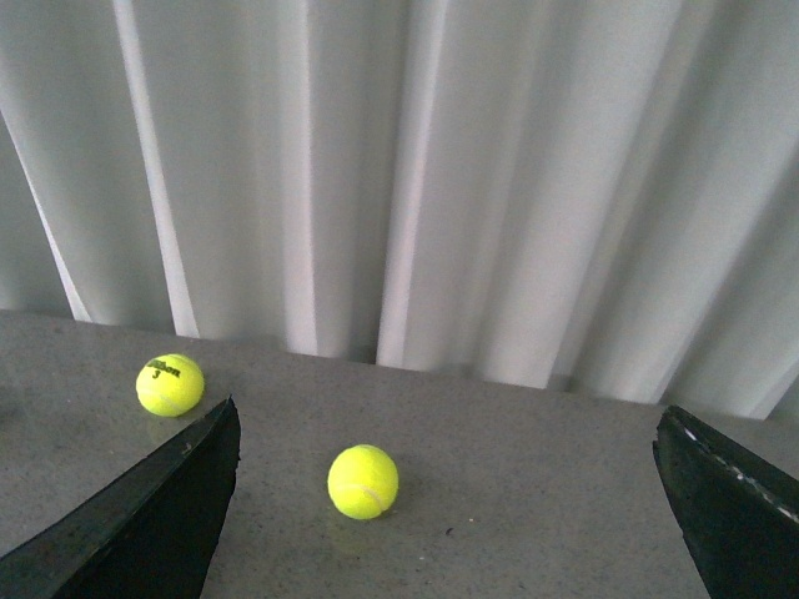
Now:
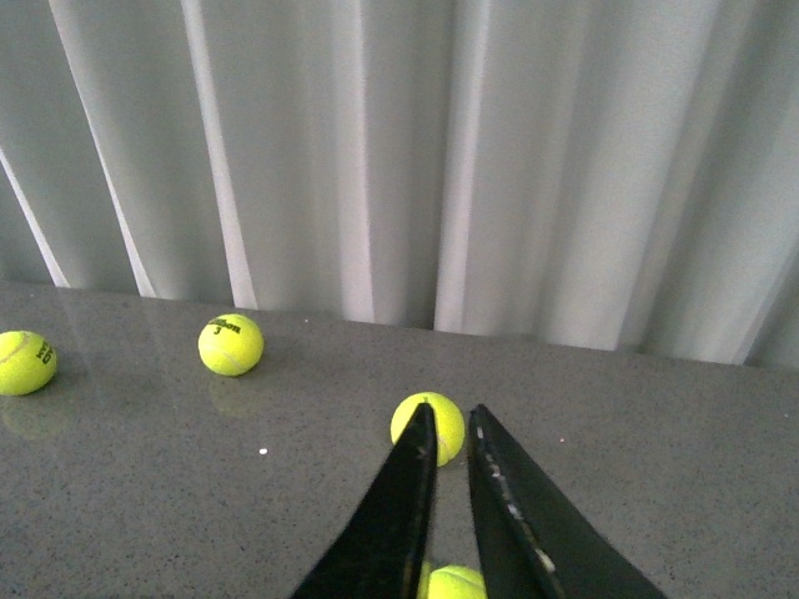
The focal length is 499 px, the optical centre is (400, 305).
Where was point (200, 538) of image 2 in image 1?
hidden
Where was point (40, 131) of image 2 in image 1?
out of view
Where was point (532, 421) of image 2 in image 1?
[463, 465]
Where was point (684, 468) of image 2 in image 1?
[597, 513]
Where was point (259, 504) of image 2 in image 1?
hidden
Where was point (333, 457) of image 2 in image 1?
[272, 506]
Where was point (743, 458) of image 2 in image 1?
[649, 502]
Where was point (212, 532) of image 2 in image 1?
hidden
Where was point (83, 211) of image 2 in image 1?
[9, 233]
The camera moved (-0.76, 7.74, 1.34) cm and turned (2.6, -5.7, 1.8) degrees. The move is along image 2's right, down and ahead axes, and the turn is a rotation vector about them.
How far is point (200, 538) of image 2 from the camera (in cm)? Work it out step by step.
Match in image 1: hidden, so can't triangulate
Depth ≈ 39.6 cm
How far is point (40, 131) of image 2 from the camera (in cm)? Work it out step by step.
Match in image 1: out of view, so can't triangulate
Depth ≈ 58.8 cm
